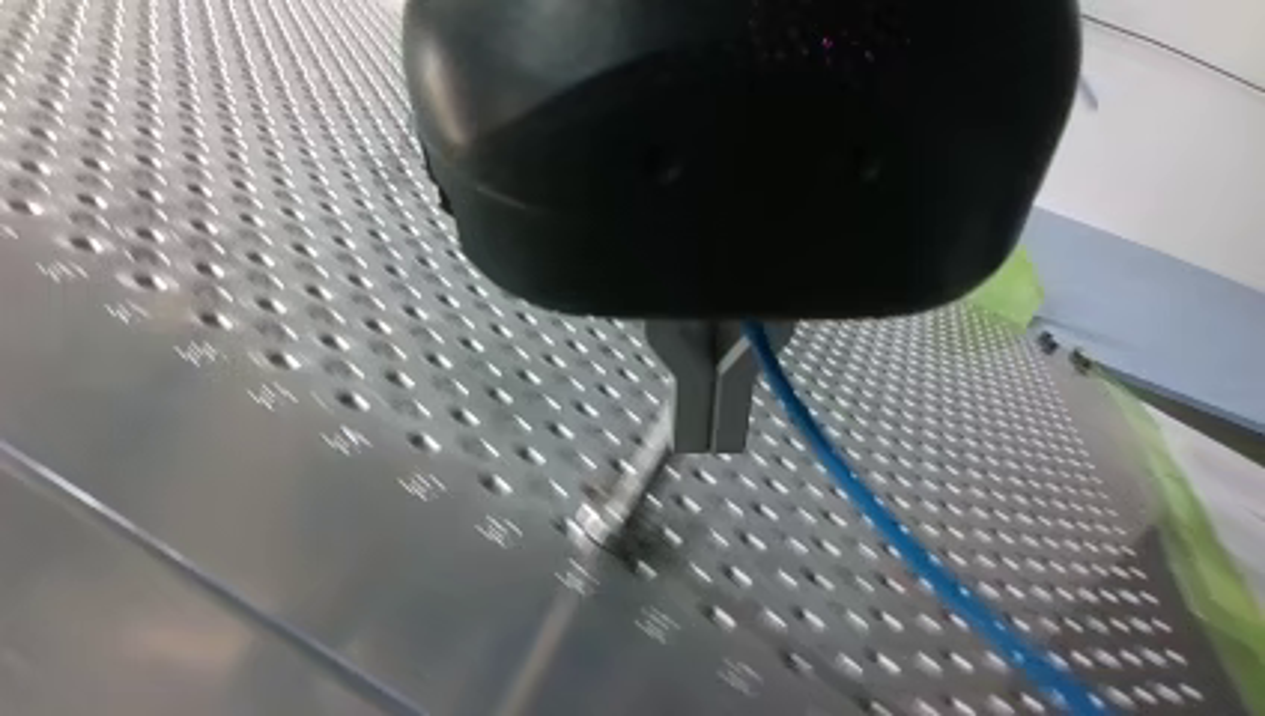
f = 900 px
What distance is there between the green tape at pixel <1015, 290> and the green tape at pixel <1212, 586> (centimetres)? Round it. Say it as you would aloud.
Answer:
forty-eight centimetres
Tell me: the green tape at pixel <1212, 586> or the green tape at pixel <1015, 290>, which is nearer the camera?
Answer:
the green tape at pixel <1212, 586>
